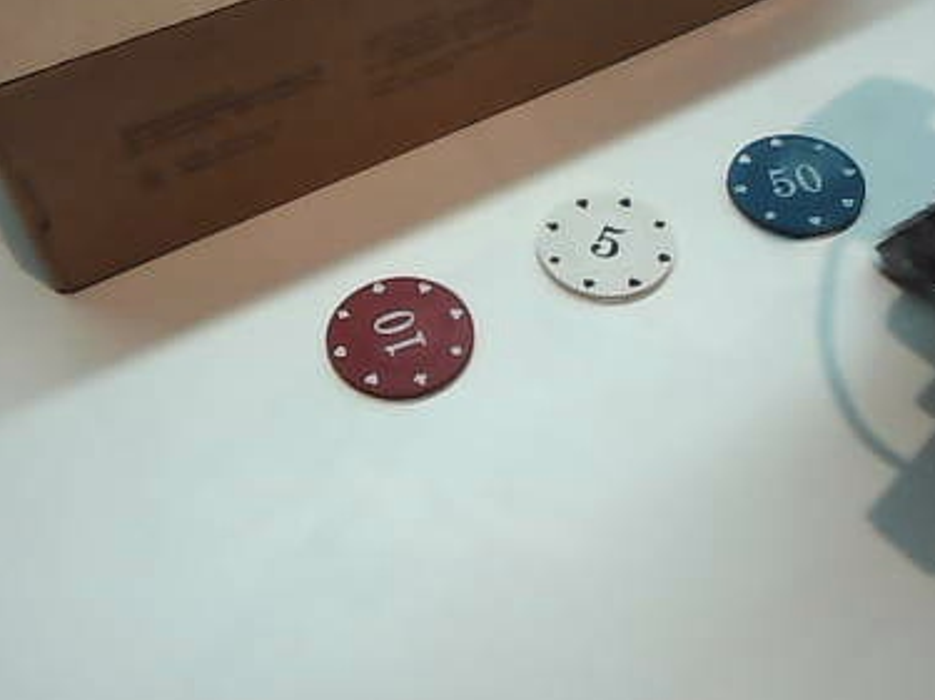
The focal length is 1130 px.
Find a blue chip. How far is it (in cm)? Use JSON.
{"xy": [799, 188], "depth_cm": 32.0}
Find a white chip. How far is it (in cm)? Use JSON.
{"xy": [604, 245], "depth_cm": 30.7}
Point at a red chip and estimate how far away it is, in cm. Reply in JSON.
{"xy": [400, 337], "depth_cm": 28.9}
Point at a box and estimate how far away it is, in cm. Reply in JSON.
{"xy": [183, 51], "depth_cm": 27.0}
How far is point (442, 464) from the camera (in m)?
0.268
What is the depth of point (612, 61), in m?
0.355
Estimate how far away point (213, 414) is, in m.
0.278
